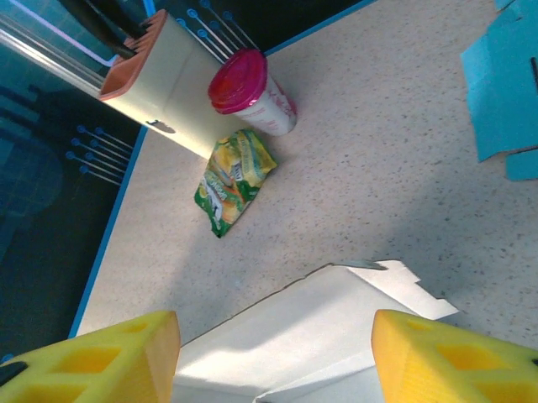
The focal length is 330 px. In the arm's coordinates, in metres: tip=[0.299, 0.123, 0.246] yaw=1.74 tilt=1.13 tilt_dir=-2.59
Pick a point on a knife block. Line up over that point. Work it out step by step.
Knife block: at (157, 87)
Going straight down, the gripper lands at: (465, 369)
Error right in the image ~ -0.237 m
Error up in the image ~ 0.332 m
Image right, in the arm's axes = (cos(yaw), sin(yaw)) = (cos(1.74), sin(1.74)) = (-0.168, 0.986)
Image up, in the arm's axes = (-sin(yaw), cos(yaw)) = (-0.986, -0.168)
Move = error right * image right + error up * image up = -0.237 * (-0.168, 0.986) + 0.332 * (-0.986, -0.168) = (-0.288, -0.289) m
Goal = tip + move = (0.299, 0.123) + (-0.288, -0.289) = (0.011, -0.166) m
Distance to move = sqrt((-0.288)**2 + (-0.289)**2) = 0.408 m
Lined up before the move (within 0.02 m)? 0.408 >= 0.02, so no
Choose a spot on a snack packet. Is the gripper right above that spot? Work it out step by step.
Snack packet: at (239, 164)
Going straight down, the gripper lands at: (465, 369)
Error right in the image ~ -0.200 m
Error up in the image ~ 0.261 m
Image right, in the arm's axes = (cos(yaw), sin(yaw)) = (cos(1.74), sin(1.74)) = (-0.168, 0.986)
Image up, in the arm's axes = (-sin(yaw), cos(yaw)) = (-0.986, -0.168)
Move = error right * image right + error up * image up = -0.200 * (-0.168, 0.986) + 0.261 * (-0.986, -0.168) = (-0.224, -0.241) m
Goal = tip + move = (0.299, 0.123) + (-0.224, -0.241) = (0.075, -0.118) m
Distance to move = sqrt((-0.224)**2 + (-0.241)**2) = 0.329 m
Lined up (within 0.02 m)? 0.329 >= 0.02, so no
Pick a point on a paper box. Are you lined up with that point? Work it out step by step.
Paper box: at (298, 348)
Going straight down, the gripper lands at: (465, 369)
Error right in the image ~ -0.088 m
Error up in the image ~ 0.015 m
Image right, in the arm's axes = (cos(yaw), sin(yaw)) = (cos(1.74), sin(1.74)) = (-0.168, 0.986)
Image up, in the arm's axes = (-sin(yaw), cos(yaw)) = (-0.986, -0.168)
Move = error right * image right + error up * image up = -0.088 * (-0.168, 0.986) + 0.015 * (-0.986, -0.168) = (0.000, -0.089) m
Goal = tip + move = (0.299, 0.123) + (0.000, -0.089) = (0.299, 0.034) m
Distance to move = sqrt(0.000**2 + (-0.089)**2) = 0.089 m
Lined up (within 0.02 m)? 0.089 >= 0.02, so no
